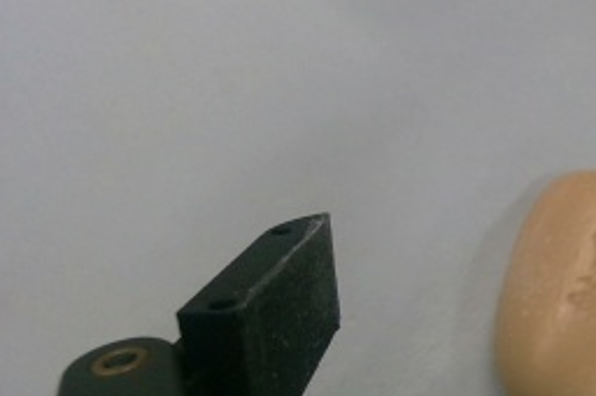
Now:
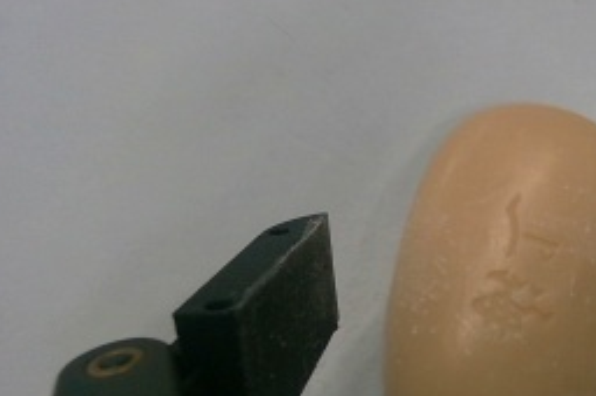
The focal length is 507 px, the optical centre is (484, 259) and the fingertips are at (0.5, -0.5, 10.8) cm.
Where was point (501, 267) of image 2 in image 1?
[588, 274]
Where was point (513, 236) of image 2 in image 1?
out of view
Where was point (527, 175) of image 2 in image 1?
out of view
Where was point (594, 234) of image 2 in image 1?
out of view
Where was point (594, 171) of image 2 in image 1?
out of view
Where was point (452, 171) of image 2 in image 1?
[552, 210]
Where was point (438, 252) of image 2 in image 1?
[543, 261]
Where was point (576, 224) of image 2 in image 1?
out of view
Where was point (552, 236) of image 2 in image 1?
out of view
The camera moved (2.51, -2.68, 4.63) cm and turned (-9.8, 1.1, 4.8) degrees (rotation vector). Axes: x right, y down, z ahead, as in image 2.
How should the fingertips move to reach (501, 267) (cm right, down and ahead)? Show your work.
In image 1: (588, 274)
Lens distortion: small
Without the rotation = (588, 274) rotated by (9.8, -1.1, -4.8) degrees = (576, 179)
Parallax in y = 179 - 267 = -88 px
Pixels from centre = 179 - 259 = -80 px
Depth = (focal length * move down - pixels from centre * move ahead) / parallax = (507 * (-2.68) - (-80) * 4.63) / (-88) = (-1358.76 - (-370.4)) / (-88) = -988.36 / (-88) = 11.2 cm
Right of the camera = (x - centre x) * depth / focal length = (501 - 484) * 11.2 / 507 = 0.4 cm
Down from the camera = (y - centre y) * depth / focal length = (267 - 259) * 11.2 / 507 = 0.2 cm
Offset = (right, down, depth) - fingertips = (0.4, 0.2, 11.2) - (0.5, -0.5, 10.8) = (-0.1, 0.7, 0.4) cm
Between the fingers? yes
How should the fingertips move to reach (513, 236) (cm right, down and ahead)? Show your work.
In image 1: out of view, so can't triangulate
Depth: about 11.3 cm
Right of the camera = (x - centre x) * depth / focal length = (513 - 484) * 11.3 / 507 = 0.6 cm
Down from the camera = (y - centre y) * depth / focal length = (236 - 259) * 11.3 / 507 = -0.5 cm
Offset = (right, down, depth) - fingertips = (0.6, -0.5, 11.3) - (0.5, -0.5, 10.8) = (0.1, 0.0, 0.5) cm
Between the fingers? maybe
